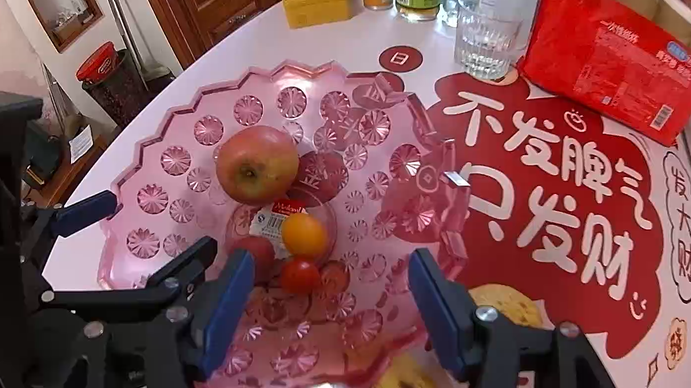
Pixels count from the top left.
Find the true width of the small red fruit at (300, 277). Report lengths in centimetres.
That'd be about 2.8cm.

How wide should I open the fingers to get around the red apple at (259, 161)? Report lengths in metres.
0.066m

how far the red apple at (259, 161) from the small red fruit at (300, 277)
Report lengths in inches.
Looks like 3.5in.

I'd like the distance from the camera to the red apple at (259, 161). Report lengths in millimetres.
Somewhere near 221mm.

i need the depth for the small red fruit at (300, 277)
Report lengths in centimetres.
The small red fruit at (300, 277) sits about 19.9cm away.

